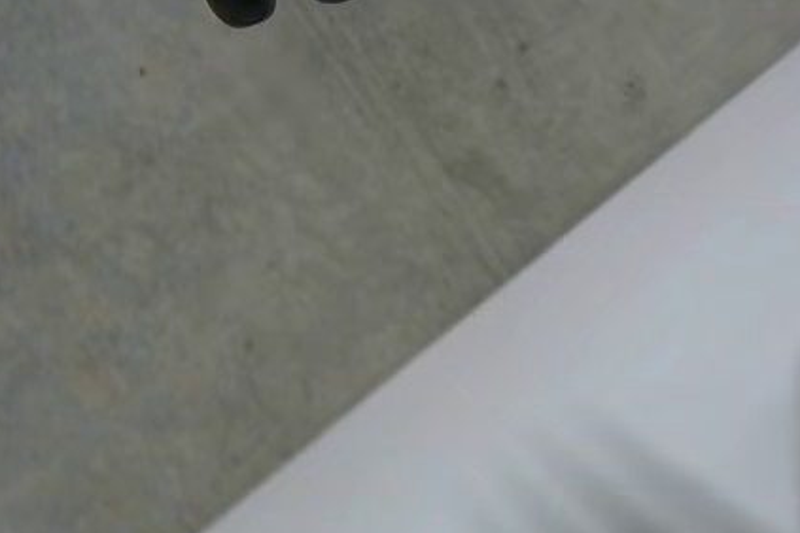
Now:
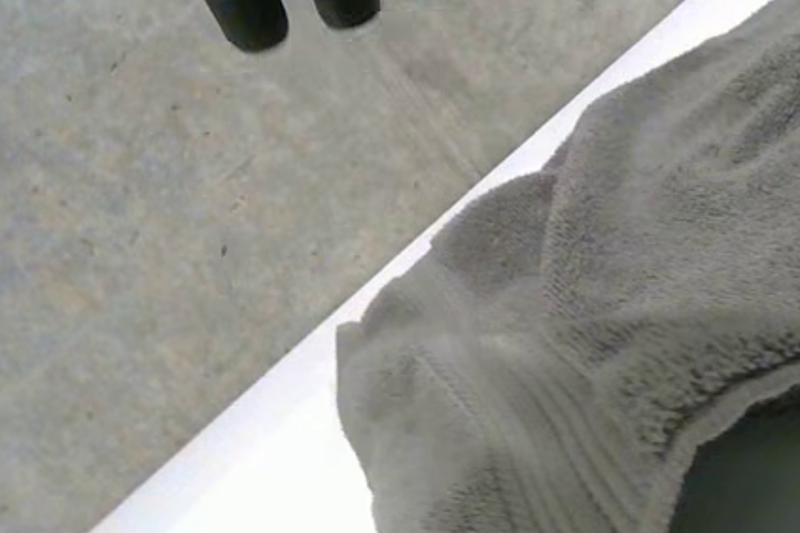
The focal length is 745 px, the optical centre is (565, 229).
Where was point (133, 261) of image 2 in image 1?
[157, 355]
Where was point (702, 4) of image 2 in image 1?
[753, 113]
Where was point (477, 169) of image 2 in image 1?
[507, 266]
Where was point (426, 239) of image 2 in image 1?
[451, 333]
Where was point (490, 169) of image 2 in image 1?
[520, 266]
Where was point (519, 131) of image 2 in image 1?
[553, 229]
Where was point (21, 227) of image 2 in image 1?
[50, 321]
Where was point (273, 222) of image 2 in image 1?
[299, 318]
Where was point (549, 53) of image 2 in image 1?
[590, 150]
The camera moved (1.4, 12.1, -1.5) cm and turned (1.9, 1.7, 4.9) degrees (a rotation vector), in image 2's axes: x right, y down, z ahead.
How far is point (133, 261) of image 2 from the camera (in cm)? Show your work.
In image 1: (157, 355)
Lens distortion: small
Corrected for the turn = (157, 355) rotated by (-1.9, -1.7, -4.9) degrees = (139, 419)
Disparity in y = 419 - 261 = 158 px
Pixels from centre = 419 - 229 = 190 px
Depth = (focal length * move down - pixels from centre * move ahead) / disparity = (745 * 12.1 - 190 * (-1.5)) / 158 = (9014.5 - (-285)) / 158 = 9299.5 / 158 = 58.9 cm
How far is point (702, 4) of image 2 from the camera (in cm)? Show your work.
In image 1: (753, 113)
Lens distortion: small
Corrected for the turn = (753, 113) rotated by (-1.9, -1.7, -4.9) degrees = (719, 124)
Disparity in y = 124 - 4 = 120 px
Pixels from centre = 124 - 229 = -105 px
Depth = (focal length * move down - pixels from centre * move ahead) / disparity = (745 * 12.1 - (-105) * (-1.5)) / 120 = (9014.5 - 157.5) / 120 = 8857 / 120 = 73.8 cm
